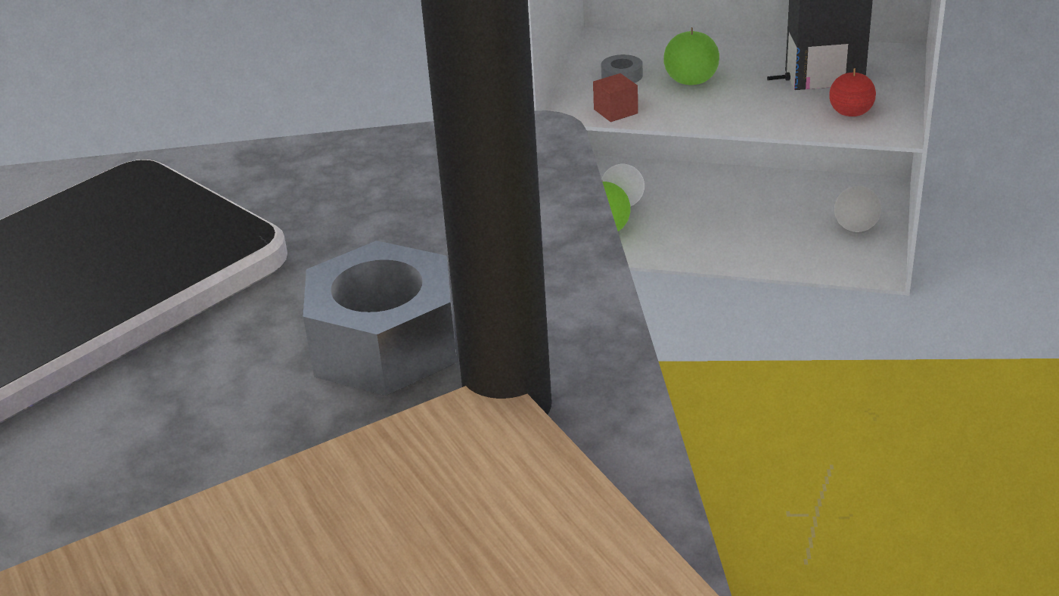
What distance is point [852, 322] from the camera at? A rough figure will do.
1.88 meters.
How far away does the nut at [382, 336] sit from the point where this was shot? A rough figure will do.
0.30 meters.
Give me the direct distance from the nut at [382, 336] to point [65, 442]. A rough figure will do.
0.07 meters.
What's the length of the vector from point [3, 314] to point [116, 90]? A rough figure will do.
2.38 meters.
In the actual world, point [852, 322] is how far from point [158, 336]? A rough figure will do.
1.64 meters.
depth of point [116, 90]
A rough figure will do.
2.58 meters.
